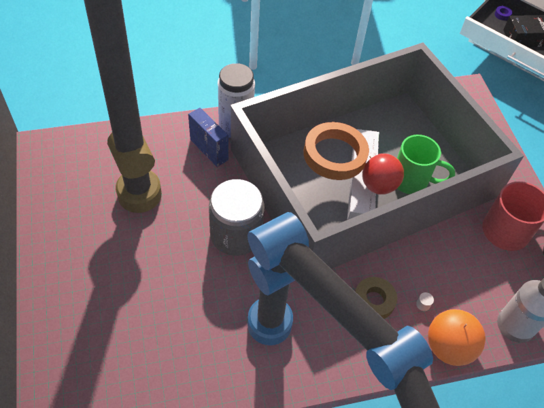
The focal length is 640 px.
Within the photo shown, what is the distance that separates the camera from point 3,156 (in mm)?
1049

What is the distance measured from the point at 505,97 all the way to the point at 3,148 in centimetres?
182.0

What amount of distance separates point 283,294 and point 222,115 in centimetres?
42.2

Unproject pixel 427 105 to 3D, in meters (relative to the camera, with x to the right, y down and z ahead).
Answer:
(0.303, -0.193, 1.240)

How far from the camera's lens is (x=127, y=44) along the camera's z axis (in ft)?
2.719

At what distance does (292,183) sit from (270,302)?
1.045 ft

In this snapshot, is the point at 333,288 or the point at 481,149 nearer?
the point at 333,288

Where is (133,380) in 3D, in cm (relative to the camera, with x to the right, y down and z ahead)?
(-20.3, 25.9, 93.3)

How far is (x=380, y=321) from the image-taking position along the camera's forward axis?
2.435ft

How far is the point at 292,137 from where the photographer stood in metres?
1.207

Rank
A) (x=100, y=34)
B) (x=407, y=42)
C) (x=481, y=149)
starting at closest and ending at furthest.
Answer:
(x=100, y=34), (x=481, y=149), (x=407, y=42)

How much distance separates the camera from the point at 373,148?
1156 millimetres

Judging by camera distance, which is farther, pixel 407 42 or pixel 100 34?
pixel 407 42

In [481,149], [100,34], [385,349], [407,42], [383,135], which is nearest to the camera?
[385,349]

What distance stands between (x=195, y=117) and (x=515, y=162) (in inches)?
21.84

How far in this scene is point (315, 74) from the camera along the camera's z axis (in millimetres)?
2317

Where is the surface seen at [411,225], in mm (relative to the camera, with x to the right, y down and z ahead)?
(234, 36, 1068)

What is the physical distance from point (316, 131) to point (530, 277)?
434 mm

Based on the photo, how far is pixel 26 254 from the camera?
3.412 feet

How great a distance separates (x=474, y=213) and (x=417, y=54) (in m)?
0.320

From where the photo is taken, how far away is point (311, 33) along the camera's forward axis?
2440mm

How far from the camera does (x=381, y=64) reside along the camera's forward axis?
1.175 meters

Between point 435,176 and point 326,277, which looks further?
point 435,176
